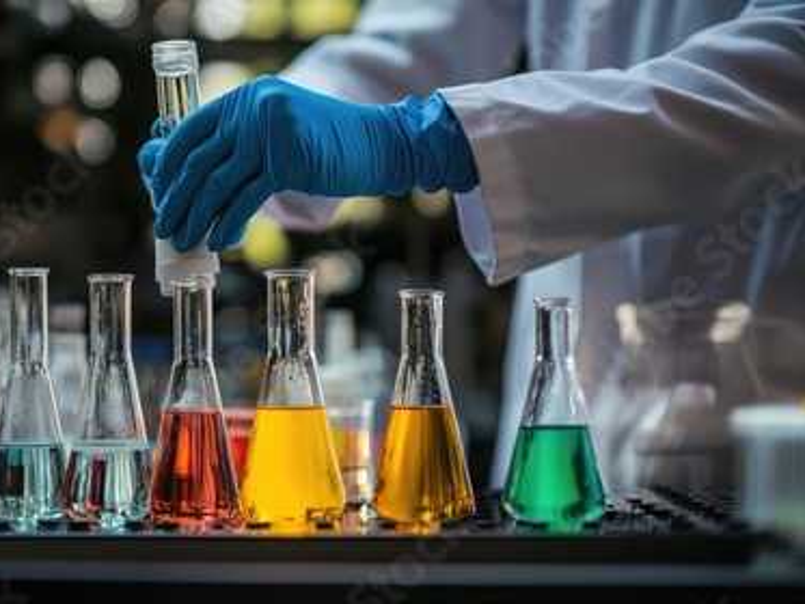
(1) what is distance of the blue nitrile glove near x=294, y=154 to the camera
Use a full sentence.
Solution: Relative to the camera, the blue nitrile glove near x=294, y=154 sits at a depth of 123.0 cm.
